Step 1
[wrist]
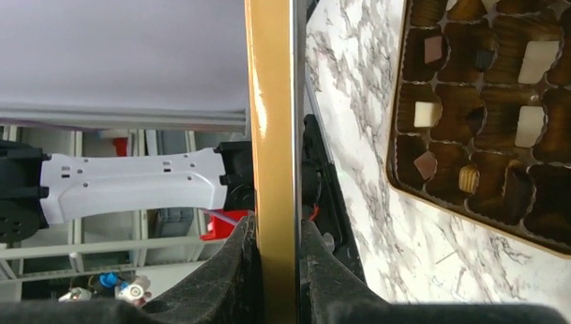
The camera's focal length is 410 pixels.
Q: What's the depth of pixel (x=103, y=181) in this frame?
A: 45.7 centimeters.
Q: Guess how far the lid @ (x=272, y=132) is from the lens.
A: 9.4 centimeters.
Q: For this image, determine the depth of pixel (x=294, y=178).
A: 9.8 centimeters.
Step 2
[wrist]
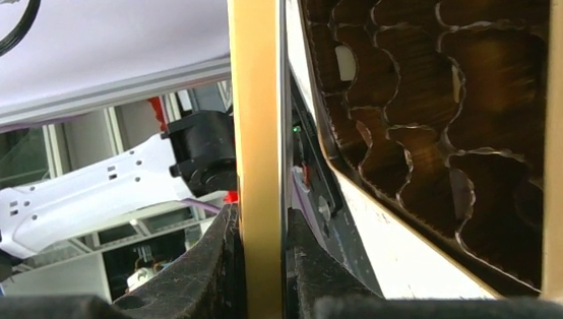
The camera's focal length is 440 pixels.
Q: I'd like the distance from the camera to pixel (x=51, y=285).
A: 249.3 centimeters.
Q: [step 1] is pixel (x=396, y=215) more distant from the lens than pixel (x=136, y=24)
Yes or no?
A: No.
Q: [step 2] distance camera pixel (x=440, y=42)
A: 14.6 centimeters.
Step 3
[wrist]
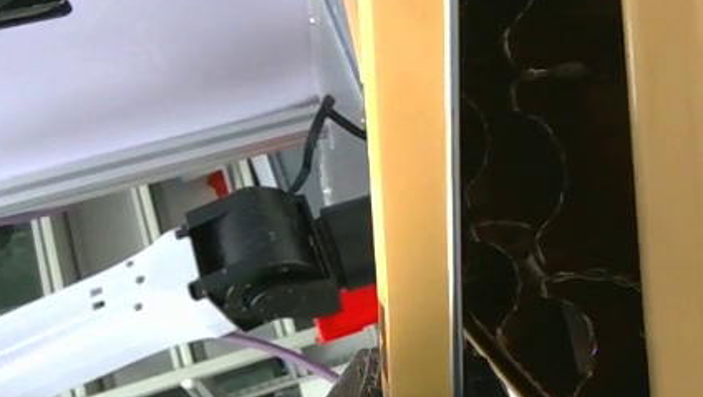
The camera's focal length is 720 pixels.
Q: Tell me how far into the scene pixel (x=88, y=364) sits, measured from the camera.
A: 48.3 centimeters.
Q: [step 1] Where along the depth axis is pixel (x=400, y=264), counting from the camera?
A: 42.2 centimeters.
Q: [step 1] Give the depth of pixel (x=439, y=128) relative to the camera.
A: 30.6 centimeters.
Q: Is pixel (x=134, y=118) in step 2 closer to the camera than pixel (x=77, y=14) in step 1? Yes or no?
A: No.
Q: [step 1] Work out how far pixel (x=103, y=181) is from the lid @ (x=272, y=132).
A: 41.5 centimeters.
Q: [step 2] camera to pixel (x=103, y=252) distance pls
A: 254.5 centimeters.
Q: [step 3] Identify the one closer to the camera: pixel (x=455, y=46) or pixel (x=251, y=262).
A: Pixel (x=455, y=46).
